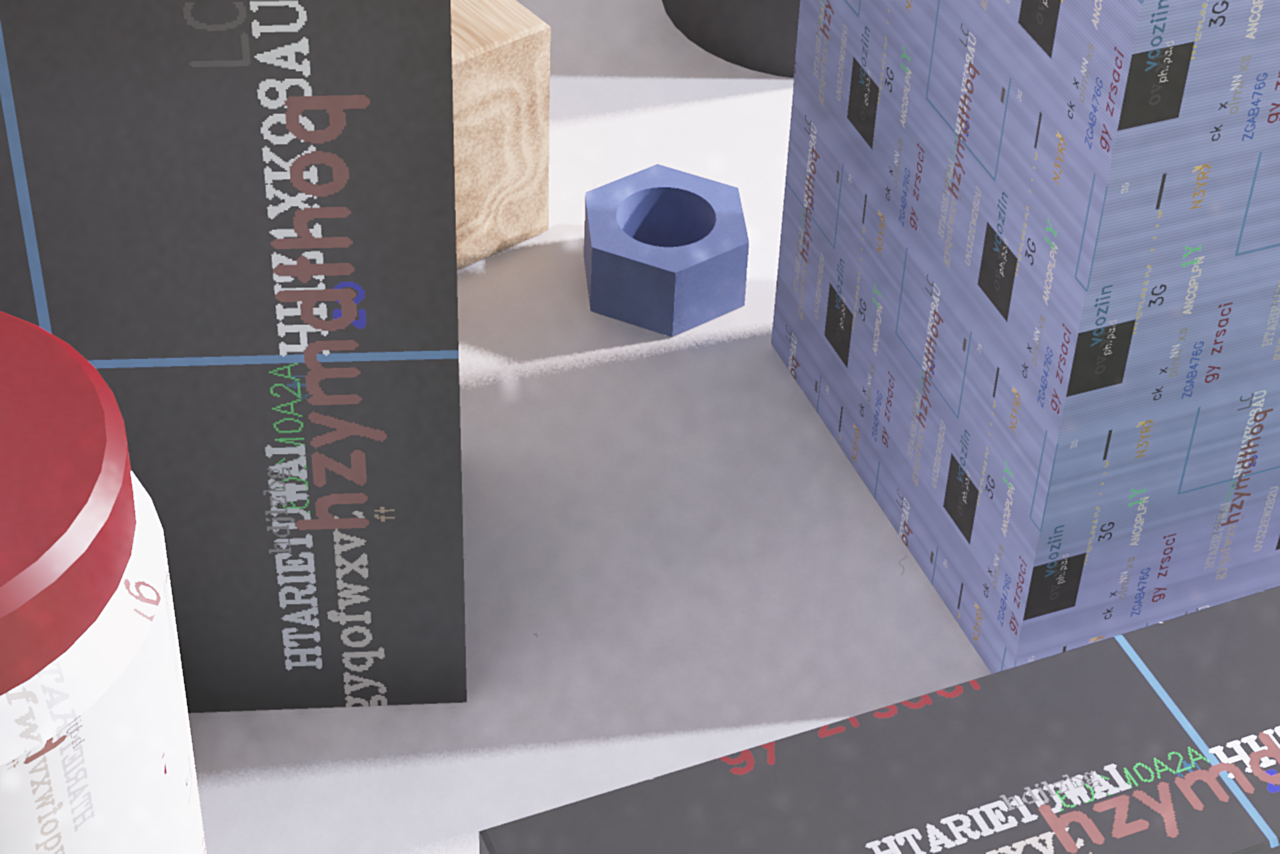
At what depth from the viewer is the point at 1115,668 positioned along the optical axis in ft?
1.278

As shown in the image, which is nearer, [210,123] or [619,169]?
[210,123]

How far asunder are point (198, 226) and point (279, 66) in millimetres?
30

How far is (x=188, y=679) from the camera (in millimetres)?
421

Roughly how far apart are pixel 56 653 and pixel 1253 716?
0.194 m

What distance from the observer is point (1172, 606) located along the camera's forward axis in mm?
436

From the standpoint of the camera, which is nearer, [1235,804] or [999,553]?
[1235,804]

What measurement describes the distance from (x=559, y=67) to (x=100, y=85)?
0.247 m

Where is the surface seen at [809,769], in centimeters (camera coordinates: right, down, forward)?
(2.5, 5.1, 37.2)

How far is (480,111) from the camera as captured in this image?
1.633 ft

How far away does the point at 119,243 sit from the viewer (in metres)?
0.359

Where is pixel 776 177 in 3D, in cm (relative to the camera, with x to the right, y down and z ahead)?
(3.0, -5.5, 54.9)

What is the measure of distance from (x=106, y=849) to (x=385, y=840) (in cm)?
12.0

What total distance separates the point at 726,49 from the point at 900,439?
0.517 ft

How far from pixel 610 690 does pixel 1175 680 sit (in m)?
0.100

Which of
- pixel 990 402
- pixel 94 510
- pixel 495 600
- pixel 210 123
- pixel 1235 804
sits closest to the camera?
pixel 94 510

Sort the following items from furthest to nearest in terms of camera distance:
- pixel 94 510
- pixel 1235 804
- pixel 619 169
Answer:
pixel 619 169 → pixel 1235 804 → pixel 94 510

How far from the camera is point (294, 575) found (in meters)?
0.406

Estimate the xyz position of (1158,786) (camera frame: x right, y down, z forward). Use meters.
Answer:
(0.077, 0.054, 0.372)

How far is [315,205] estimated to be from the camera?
357 mm

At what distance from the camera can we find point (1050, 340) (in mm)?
389

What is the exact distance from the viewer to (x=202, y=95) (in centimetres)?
34.3

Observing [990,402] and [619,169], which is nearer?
[990,402]
